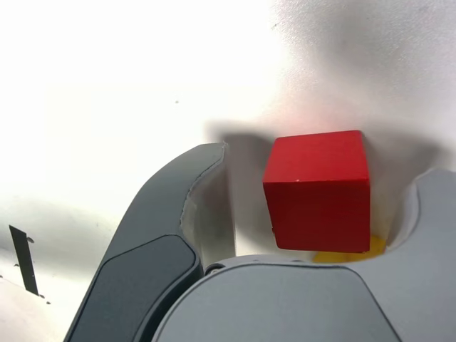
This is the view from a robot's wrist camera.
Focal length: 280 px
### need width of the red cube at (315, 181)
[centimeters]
About 3.9 cm.

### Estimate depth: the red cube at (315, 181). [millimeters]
Around 106 mm.

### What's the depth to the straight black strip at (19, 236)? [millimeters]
Close to 293 mm.

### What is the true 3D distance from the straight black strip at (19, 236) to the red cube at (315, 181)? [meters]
The distance is about 0.322 m.

